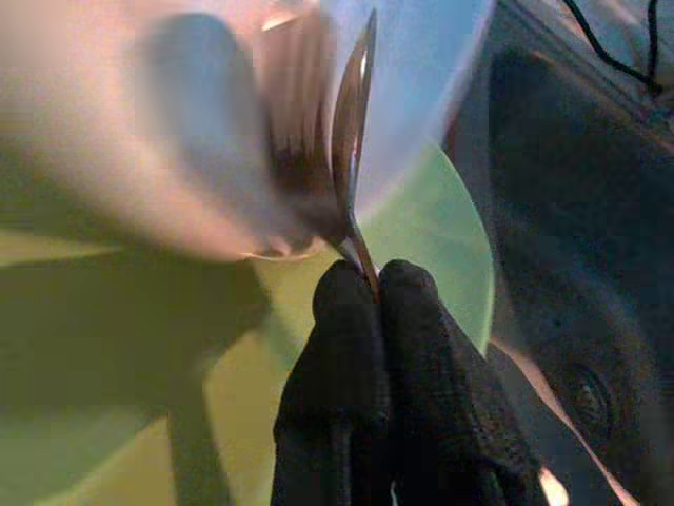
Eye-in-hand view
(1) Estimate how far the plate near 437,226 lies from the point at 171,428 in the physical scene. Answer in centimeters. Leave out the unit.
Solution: 11.3
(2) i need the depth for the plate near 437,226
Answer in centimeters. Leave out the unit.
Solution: 16.5
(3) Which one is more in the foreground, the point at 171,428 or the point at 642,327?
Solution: point at 171,428
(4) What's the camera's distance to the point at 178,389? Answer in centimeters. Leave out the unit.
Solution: 10.2
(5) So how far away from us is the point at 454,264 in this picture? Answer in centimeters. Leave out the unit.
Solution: 16.1
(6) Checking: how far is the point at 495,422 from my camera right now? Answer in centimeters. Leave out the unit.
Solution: 5.8
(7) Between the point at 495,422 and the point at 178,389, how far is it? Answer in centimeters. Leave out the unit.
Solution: 7.5
